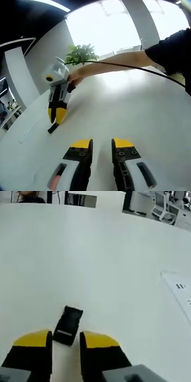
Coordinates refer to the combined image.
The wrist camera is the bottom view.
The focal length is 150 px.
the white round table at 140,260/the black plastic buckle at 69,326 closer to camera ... the black plastic buckle
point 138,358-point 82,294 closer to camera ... point 138,358
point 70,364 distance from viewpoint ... 12 centimetres
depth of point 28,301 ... 16 centimetres
